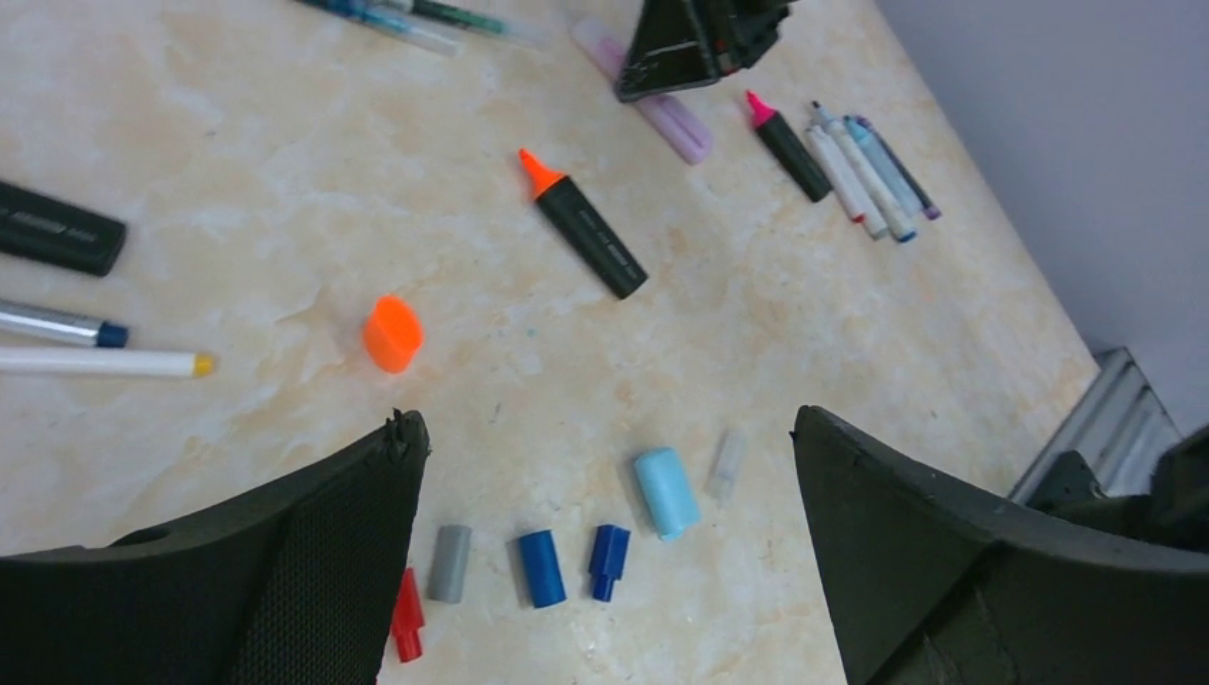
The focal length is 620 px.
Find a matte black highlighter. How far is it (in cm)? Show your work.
Location: (56, 234)
Edges: (45, 261), (65, 203)
Size in the image = √((65 − 45)² + (261 − 203)²) = 61 px
Physical size ≈ 2.3 cm
Distance from the camera = focal length × physical size / size in the image = 620 × 2.3 / 61 = 23.4 cm
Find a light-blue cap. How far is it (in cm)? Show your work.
Location: (656, 467)
Edges: (653, 451), (682, 532)
Size in the image = √((682 − 653)² + (532 − 451)²) = 86 px
Physical size ≈ 4.1 cm
Distance from the camera = focal length × physical size / size in the image = 620 × 4.1 / 86 = 29.6 cm
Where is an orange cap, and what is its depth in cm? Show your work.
Location: (392, 334)
Edges: (371, 313), (412, 355)
Size in the image = √((412 − 371)² + (355 − 313)²) = 59 px
Physical size ≈ 2.4 cm
Distance from the camera = focal length × physical size / size in the image = 620 × 2.4 / 59 = 25.2 cm
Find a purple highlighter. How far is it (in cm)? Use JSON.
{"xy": [682, 129], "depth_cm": 41.1}
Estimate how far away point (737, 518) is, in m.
0.34
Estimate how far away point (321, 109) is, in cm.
30.2
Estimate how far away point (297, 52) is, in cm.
30.6
